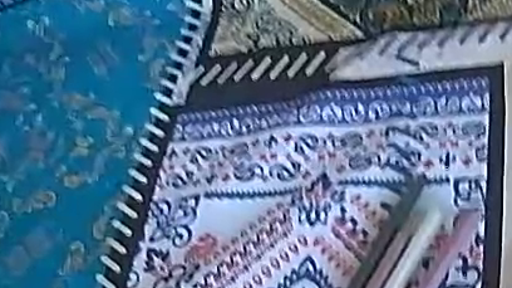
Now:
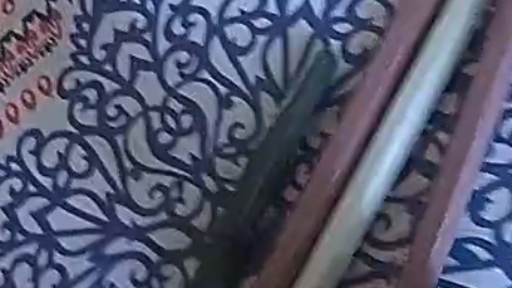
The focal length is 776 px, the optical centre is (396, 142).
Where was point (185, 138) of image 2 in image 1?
out of view
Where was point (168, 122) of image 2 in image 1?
out of view
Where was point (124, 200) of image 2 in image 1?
out of view
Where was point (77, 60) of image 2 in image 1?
out of view
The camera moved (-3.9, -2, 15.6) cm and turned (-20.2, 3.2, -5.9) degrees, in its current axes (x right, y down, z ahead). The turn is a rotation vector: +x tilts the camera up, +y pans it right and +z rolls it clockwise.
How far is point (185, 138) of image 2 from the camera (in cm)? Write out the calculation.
Same point in image 1: out of view, so can't triangulate
Estimated depth ≈ 15.2 cm
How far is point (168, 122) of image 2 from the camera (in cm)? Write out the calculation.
Same point in image 1: out of view, so can't triangulate
Estimated depth ≈ 15.4 cm
